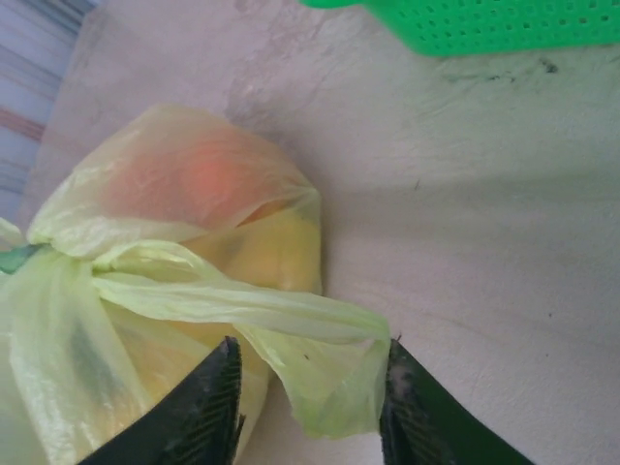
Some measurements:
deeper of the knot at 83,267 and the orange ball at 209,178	The orange ball.
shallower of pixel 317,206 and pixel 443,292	Pixel 443,292.
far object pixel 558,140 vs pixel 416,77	Pixel 416,77.
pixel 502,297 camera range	17.8 centimetres.
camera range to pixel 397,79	24.8 centimetres.
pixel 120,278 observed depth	15.7 centimetres.
